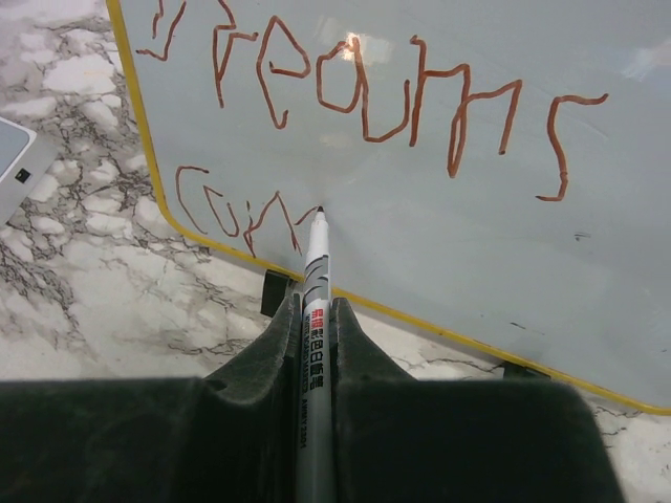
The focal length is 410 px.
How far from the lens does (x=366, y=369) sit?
0.086 meters

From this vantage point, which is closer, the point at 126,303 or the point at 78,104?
the point at 126,303

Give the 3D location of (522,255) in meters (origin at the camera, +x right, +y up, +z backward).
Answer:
(0.074, 0.000, -0.165)

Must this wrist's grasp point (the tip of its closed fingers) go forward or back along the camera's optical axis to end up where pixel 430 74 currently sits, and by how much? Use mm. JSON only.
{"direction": "back", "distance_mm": 21}

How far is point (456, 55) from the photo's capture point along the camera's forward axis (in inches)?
4.79

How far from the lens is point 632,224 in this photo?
0.140 meters

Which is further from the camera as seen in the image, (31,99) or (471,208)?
(31,99)

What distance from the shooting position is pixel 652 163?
0.123 m

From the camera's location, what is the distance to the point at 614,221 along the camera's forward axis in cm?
14.1

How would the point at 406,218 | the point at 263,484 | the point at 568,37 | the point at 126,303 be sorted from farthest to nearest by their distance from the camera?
the point at 126,303
the point at 406,218
the point at 568,37
the point at 263,484

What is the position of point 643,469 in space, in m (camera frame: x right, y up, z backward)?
(0.161, -0.114, -0.215)

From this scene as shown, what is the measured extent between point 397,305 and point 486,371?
0.230 feet

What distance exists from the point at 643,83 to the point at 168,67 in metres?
0.160

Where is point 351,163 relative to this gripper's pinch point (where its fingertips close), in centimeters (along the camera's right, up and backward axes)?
(1.1, 5.5, -1.3)

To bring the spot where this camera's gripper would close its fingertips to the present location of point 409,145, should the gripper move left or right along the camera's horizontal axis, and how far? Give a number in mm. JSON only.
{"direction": "right", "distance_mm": 31}

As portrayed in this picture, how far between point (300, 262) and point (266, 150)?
0.230 ft

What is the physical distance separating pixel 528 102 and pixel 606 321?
0.106 m

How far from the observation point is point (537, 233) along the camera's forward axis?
0.510 ft

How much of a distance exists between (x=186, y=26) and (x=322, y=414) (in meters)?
0.138

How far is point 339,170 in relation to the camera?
166 mm

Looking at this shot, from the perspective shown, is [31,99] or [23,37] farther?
[23,37]

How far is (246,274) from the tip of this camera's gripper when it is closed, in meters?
0.121

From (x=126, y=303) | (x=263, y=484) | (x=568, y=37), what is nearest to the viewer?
(x=263, y=484)

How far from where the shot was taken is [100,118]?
301 millimetres

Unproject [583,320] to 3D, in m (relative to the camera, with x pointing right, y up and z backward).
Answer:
(0.107, -0.029, -0.178)

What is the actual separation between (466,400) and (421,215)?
0.138 meters

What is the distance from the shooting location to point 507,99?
125mm
